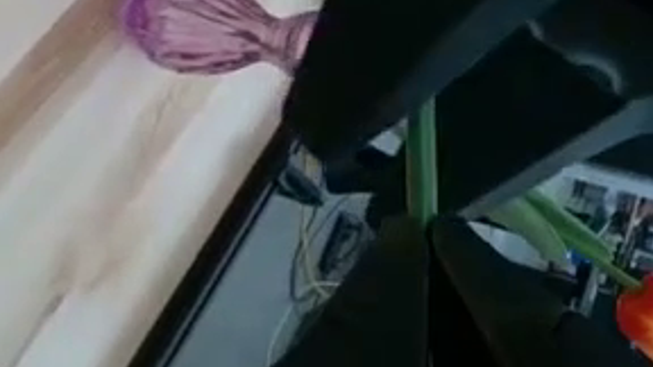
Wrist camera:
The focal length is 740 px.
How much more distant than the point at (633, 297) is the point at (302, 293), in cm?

My estimate is 263.7 cm.

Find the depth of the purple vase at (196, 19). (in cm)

It's roughly 38.3 cm from the lens.

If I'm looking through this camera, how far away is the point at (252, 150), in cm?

57.0 cm from the camera.

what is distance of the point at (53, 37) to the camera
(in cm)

Looks like 36.4 cm.

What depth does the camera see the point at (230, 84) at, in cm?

51.9 cm.

